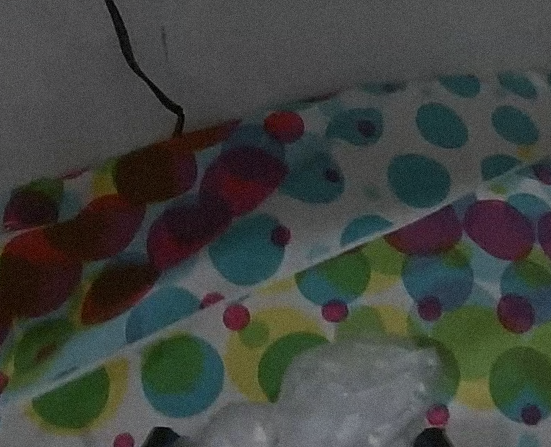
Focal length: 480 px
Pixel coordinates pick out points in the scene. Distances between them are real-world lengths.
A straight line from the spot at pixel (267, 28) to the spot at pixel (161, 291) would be 101 millimetres long.
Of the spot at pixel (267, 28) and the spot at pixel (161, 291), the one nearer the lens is the spot at pixel (161, 291).
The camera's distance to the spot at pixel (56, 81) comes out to 149 millimetres.
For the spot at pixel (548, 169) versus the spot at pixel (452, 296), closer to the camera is the spot at pixel (452, 296).
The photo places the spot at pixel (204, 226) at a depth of 161 millimetres.
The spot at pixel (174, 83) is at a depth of 169 millimetres.
